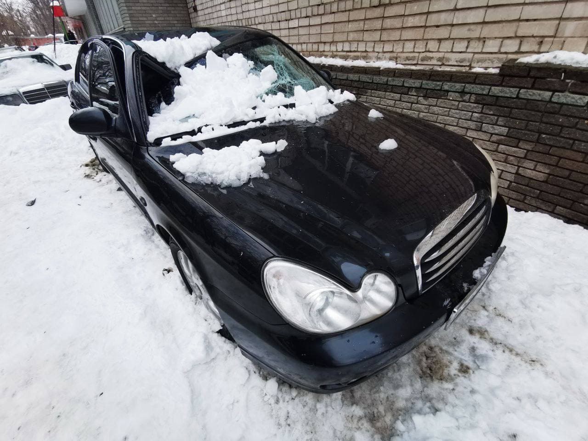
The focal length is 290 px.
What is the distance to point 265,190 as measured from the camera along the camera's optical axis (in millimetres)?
1426

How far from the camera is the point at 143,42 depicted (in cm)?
212

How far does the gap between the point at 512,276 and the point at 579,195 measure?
1150 millimetres

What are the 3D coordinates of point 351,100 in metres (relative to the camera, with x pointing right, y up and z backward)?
(0.49, 1.03, -2.50)

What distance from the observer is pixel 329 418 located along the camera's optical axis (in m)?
1.44

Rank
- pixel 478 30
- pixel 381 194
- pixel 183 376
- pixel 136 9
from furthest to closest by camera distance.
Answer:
pixel 136 9, pixel 478 30, pixel 183 376, pixel 381 194

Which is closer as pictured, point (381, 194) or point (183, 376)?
point (381, 194)

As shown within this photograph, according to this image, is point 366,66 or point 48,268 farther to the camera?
point 366,66

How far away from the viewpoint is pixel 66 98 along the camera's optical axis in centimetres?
636

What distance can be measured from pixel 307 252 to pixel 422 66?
3129mm

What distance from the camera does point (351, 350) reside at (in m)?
1.11

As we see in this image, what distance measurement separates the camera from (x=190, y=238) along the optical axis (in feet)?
4.79

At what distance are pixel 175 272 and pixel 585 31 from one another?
362 centimetres

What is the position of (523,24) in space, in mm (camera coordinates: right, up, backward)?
(1914, 1638, -2412)

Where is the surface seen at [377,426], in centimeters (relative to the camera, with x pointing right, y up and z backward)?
(40, -100, -140)

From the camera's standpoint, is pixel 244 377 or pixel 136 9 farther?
pixel 136 9

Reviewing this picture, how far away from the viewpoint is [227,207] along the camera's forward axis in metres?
1.35

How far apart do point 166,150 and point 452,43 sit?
9.74 feet

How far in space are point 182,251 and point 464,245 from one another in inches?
59.7

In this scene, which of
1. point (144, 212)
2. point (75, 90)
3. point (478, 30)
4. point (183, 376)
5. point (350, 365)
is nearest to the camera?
point (350, 365)

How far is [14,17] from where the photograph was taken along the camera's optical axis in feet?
104

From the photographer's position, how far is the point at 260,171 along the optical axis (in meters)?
1.54

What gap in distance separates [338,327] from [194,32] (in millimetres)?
2551
